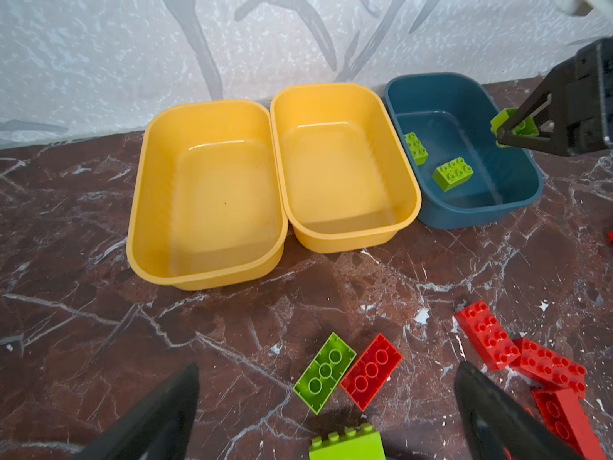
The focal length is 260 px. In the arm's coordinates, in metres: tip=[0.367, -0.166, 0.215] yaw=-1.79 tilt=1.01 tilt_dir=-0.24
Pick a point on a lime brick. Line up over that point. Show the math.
Lime brick: at (318, 381)
Spot straight below the gripper: (315, 392)
Gap right in the picture ~ 0.003 m
Gap up in the picture ~ 0.009 m
Picture right, in the arm's axes = (cos(yaw), sin(yaw)) = (cos(-1.79), sin(-1.79)) = (-0.217, -0.976)
Picture up, in the arm's axes = (-sin(yaw), cos(yaw)) = (0.976, -0.217)
Move = gap right * picture right + gap up * picture up = 0.003 * (-0.217, -0.976) + 0.009 * (0.976, -0.217) = (0.008, -0.005) m
Goal = tip + move = (0.367, -0.166) + (0.008, -0.005) = (0.375, -0.171) m
Distance to move = sqrt(0.008**2 + (-0.005)**2) = 0.009 m
Lined up to begin with (within 0.02 m)? 0.009 < 0.02, so yes
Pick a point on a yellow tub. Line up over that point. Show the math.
Yellow tub: at (346, 180)
Spot straight below the gripper: (315, 392)
Gap right in the picture ~ 0.042 m
Gap up in the picture ~ 0.255 m
Picture right, in the arm's axes = (cos(yaw), sin(yaw)) = (cos(-1.79), sin(-1.79)) = (-0.217, -0.976)
Picture up, in the arm's axes = (-sin(yaw), cos(yaw)) = (0.976, -0.217)
Move = gap right * picture right + gap up * picture up = 0.042 * (-0.217, -0.976) + 0.255 * (0.976, -0.217) = (0.240, -0.096) m
Goal = tip + move = (0.367, -0.166) + (0.240, -0.096) = (0.607, -0.262) m
Distance to move = sqrt(0.240**2 + (-0.096)**2) = 0.258 m
Lined up to begin with (within 0.02 m)? 0.258 >= 0.02, so no
